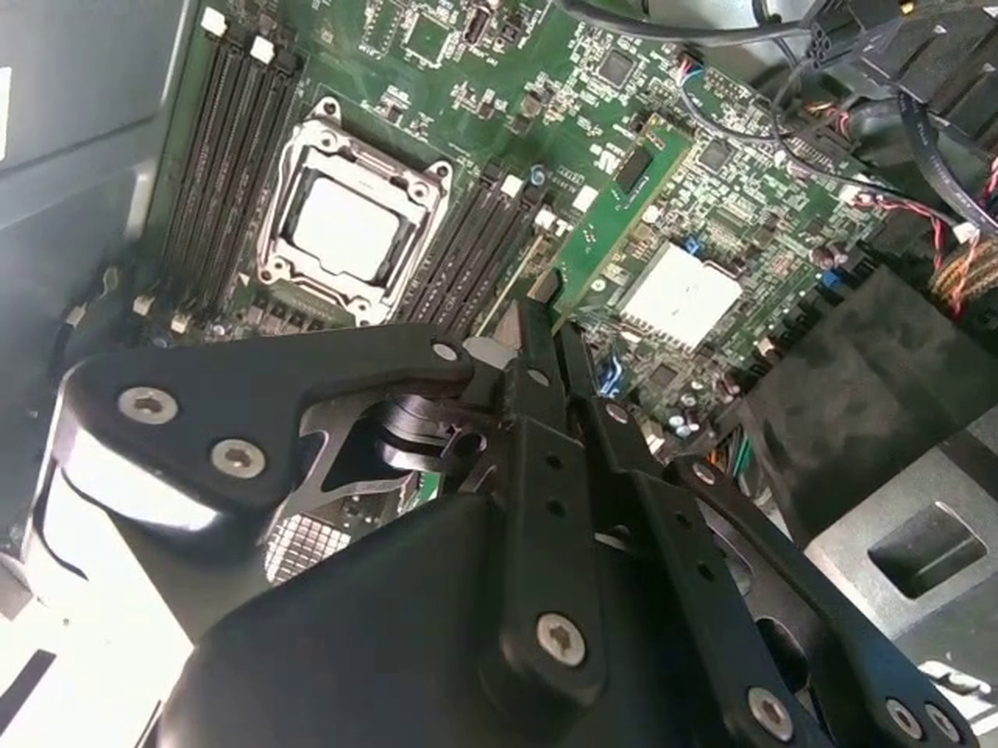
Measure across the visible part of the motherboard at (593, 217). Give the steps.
Real size ≈ 32.4 cm
Edges: (169, 138), (845, 264)
Apparent size = √((845 − 169)² + (264 − 138)²) = 688 px
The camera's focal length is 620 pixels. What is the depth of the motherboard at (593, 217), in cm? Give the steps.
Depth = focal length × real size / apparent size = 620 × 32.4 / 688 = 29.2 cm
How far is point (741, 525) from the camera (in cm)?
11.2
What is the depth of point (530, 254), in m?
0.303
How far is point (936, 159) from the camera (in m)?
0.192
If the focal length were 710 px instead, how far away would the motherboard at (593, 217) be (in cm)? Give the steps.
Depth = focal length × real size / apparent size = 710 × 32.4 / 688 = 33.4 cm
